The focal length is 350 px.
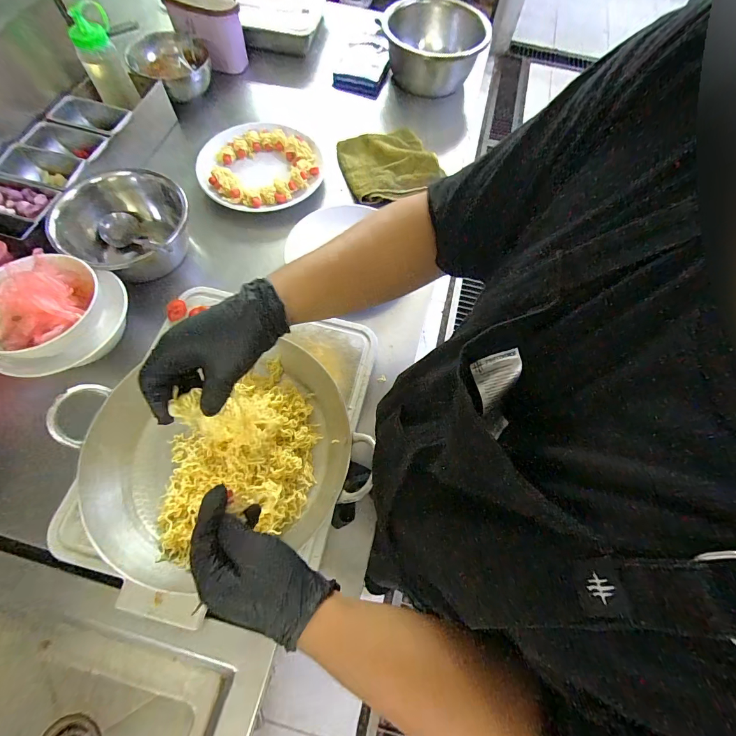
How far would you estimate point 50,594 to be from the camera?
0.460 metres

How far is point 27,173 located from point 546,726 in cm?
110.9

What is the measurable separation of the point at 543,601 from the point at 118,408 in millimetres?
527

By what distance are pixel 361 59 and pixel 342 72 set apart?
5.8cm

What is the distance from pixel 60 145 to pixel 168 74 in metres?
0.283

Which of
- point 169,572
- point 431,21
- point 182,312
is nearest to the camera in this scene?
point 169,572

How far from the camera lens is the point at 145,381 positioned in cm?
29.8

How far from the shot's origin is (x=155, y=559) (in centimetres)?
42.0

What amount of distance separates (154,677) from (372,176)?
0.902m

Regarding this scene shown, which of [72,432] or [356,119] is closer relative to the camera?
[72,432]

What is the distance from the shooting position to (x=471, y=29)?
90.3 cm

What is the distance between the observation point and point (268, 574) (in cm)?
27.3

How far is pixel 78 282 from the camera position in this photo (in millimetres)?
536

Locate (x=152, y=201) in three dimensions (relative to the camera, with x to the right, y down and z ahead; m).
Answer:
(-0.412, -0.317, 0.678)

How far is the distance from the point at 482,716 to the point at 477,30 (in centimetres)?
130.5

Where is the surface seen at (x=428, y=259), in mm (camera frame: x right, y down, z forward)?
(67, -120, 390)

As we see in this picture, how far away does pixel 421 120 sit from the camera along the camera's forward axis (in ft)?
3.270

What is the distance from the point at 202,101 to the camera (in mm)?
879

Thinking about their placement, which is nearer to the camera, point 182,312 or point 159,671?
point 159,671

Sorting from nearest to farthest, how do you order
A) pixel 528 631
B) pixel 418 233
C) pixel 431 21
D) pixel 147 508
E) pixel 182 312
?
pixel 528 631 < pixel 418 233 < pixel 147 508 < pixel 182 312 < pixel 431 21

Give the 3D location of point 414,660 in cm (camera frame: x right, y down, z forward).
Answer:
(3.5, 22.1, 26.8)

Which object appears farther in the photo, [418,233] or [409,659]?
[418,233]

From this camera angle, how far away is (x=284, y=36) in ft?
3.118
